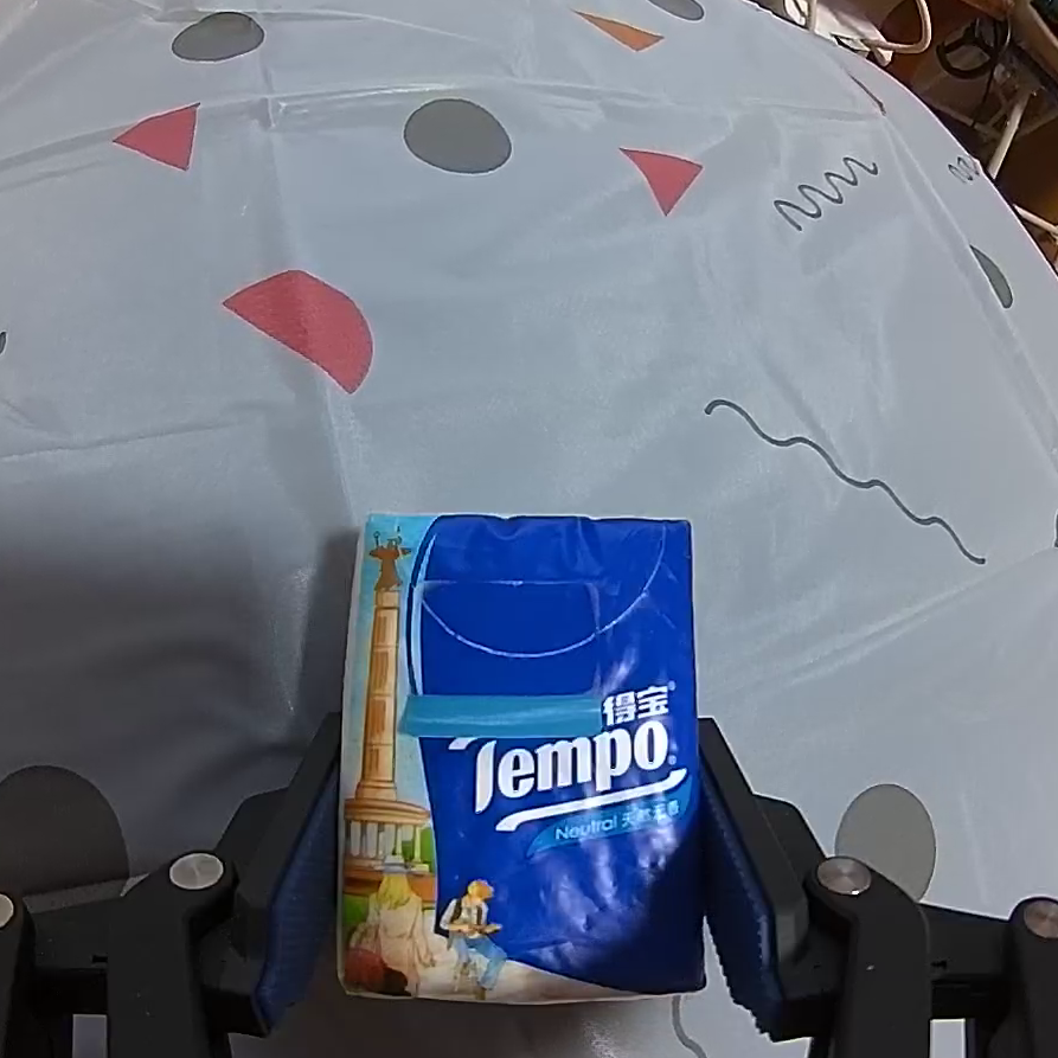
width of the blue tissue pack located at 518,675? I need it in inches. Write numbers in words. Two inches
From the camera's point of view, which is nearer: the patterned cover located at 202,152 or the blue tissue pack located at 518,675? The blue tissue pack
